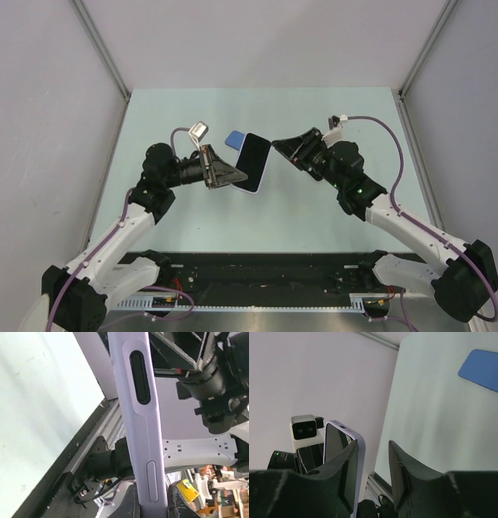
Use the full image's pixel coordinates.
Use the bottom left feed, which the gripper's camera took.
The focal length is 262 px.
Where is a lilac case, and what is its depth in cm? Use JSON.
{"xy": [139, 425], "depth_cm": 10.3}
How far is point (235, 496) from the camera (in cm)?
548.2
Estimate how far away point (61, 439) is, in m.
0.54
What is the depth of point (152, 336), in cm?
17.8
